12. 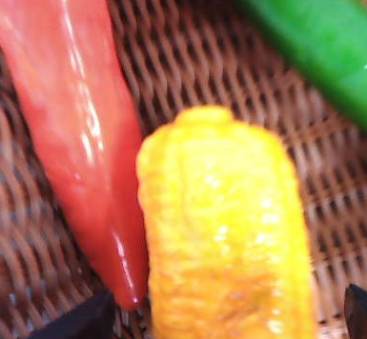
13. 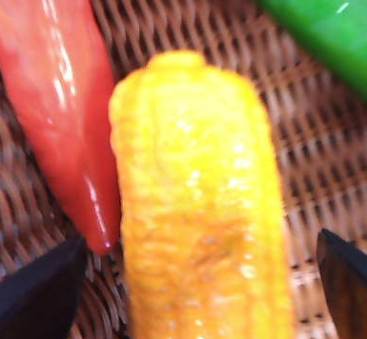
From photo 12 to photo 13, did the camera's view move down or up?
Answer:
down
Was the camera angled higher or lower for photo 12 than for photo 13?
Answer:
higher
